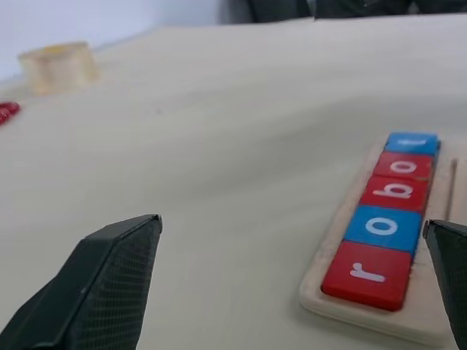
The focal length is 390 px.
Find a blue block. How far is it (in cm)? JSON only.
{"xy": [410, 143], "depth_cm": 25.8}
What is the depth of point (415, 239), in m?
0.180
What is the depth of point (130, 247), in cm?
8.0
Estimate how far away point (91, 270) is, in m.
0.067
